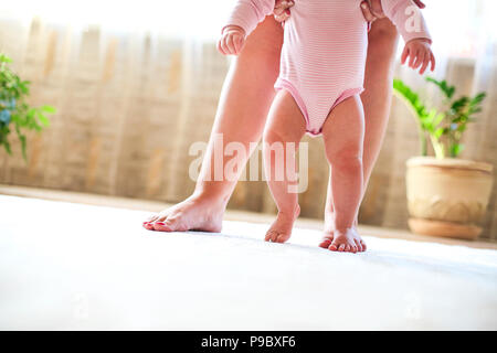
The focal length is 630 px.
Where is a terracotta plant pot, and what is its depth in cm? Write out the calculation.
Position in the image: (447, 196)
Edge pixels: (408, 191), (487, 202)
Span in pixels = sqrt((487 - 408)^2 + (202 - 191)^2) = 80 px
Real span ≈ 21.0 cm
Depth = focal length * real span / span in pixels = 630 * 21.0 / 80 = 165.4 cm
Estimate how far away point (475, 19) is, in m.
1.871
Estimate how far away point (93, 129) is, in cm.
193.6
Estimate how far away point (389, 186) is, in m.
1.903
